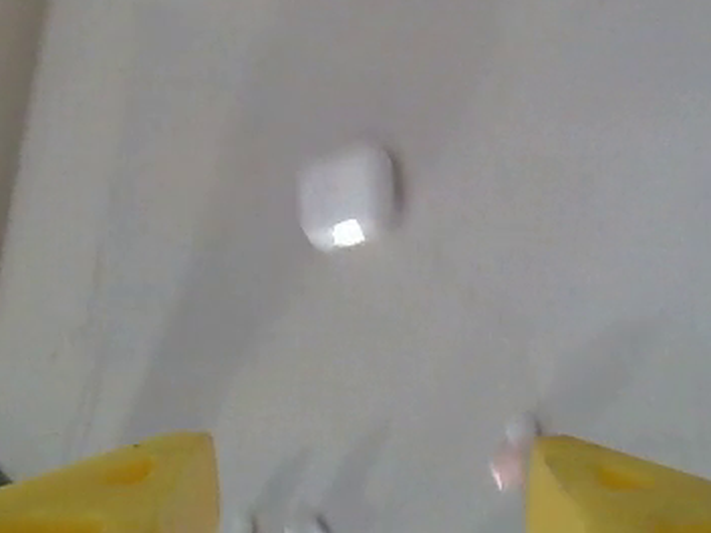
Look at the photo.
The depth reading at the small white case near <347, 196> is 38cm.
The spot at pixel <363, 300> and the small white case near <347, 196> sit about 5cm from each other.
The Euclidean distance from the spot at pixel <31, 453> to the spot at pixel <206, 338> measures 27cm.
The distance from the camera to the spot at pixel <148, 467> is 8cm.
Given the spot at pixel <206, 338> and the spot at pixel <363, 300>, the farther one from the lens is the spot at pixel <206, 338>.
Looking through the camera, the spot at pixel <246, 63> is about 49cm away.
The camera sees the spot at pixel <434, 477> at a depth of 36cm.
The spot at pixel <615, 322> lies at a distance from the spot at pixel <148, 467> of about 25cm.
